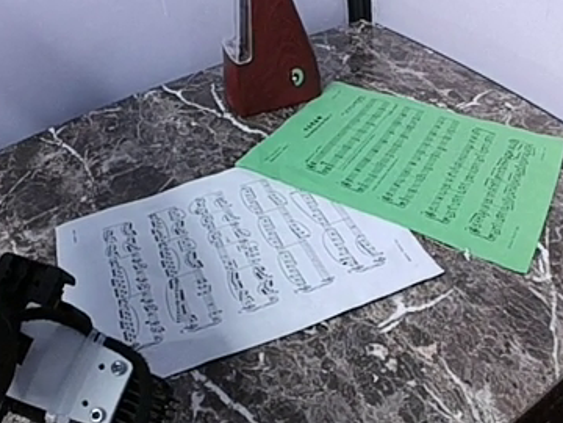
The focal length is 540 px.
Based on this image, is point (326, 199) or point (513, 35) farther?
point (513, 35)

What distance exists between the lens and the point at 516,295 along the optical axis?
0.391 meters

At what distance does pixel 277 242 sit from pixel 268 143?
14.6 centimetres

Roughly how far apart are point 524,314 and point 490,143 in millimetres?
227

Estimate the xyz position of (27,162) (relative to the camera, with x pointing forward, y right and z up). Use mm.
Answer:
(593, -303, 63)

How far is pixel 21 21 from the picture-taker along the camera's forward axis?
1.987 ft

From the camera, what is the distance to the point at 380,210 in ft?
1.565

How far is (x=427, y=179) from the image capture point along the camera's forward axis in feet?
1.663

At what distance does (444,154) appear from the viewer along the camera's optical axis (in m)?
0.535

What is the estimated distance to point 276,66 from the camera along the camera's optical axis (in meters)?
0.596

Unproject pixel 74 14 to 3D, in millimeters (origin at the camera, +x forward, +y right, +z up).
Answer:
(641, -267, 264)

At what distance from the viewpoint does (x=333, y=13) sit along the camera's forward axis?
0.858 m

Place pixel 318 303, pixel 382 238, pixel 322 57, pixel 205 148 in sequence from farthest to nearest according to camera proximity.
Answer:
pixel 322 57
pixel 205 148
pixel 382 238
pixel 318 303

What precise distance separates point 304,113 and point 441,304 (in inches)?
11.71

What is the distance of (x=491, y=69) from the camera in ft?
2.203

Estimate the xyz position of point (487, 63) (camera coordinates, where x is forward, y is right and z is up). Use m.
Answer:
(0.674, 0.280, 0.199)

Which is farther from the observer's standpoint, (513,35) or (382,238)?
(513,35)

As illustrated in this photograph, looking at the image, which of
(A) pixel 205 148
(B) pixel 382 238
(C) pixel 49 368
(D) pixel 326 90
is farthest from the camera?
(D) pixel 326 90

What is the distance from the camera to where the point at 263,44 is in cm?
57.8

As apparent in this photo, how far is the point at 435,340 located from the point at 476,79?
415 millimetres

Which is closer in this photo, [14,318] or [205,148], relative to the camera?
[14,318]

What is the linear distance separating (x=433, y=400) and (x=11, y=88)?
0.630 meters

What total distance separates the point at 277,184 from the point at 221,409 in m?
0.241
